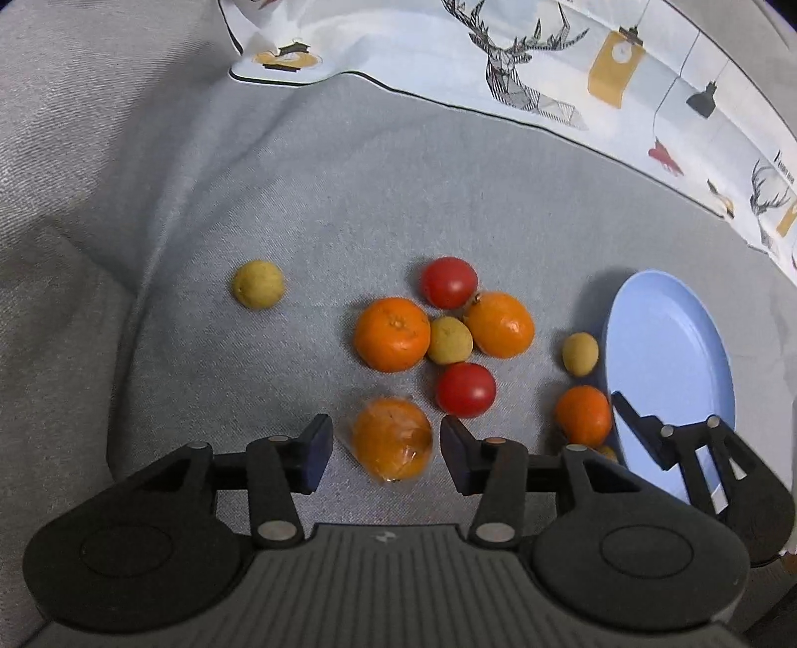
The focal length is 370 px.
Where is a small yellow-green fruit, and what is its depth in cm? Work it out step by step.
Position in the image: (258, 286)
Edges: (258, 260), (258, 309)
Size in the image = 309 - 260 = 49 px
True size ≈ 2.5 cm
Distance from the camera = focal length * true size / size in the image = 370 * 2.5 / 49 = 18.9 cm
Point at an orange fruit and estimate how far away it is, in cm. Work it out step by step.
Position in the image: (391, 331)
Edges: (354, 335), (430, 335)
Size in the image = 430 - 354 = 76 px
True size ≈ 3.9 cm
Distance from the camera = focal length * true size / size in the image = 370 * 3.9 / 76 = 19.0 cm
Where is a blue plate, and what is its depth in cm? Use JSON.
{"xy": [665, 356], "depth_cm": 25.1}
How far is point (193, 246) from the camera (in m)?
0.196
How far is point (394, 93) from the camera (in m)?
0.266
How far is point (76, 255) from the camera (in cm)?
10.8
